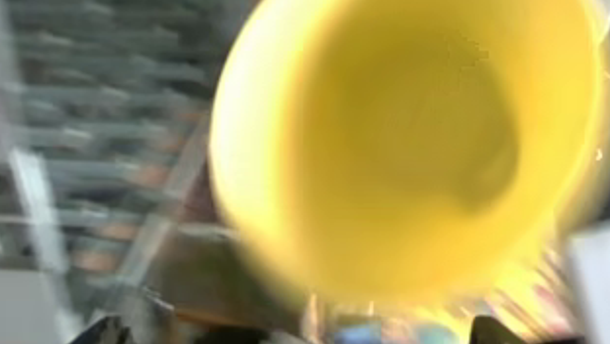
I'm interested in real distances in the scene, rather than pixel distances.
How far do you reckon the spot at pixel (216,34) is from the spot at pixel (130,122)?
Answer:
Best guess: 0.184 metres.
From the camera's point of view, is the spot at pixel (130,122) more than 0.2 metres away? (yes/no)
Answer:
Yes
Report the depth value at the spot at pixel (88,77).
Answer:
That's 0.498 metres.
Next: the spot at pixel (216,34) or the spot at pixel (96,163), which is closer to the camera?
Answer:
The spot at pixel (96,163).
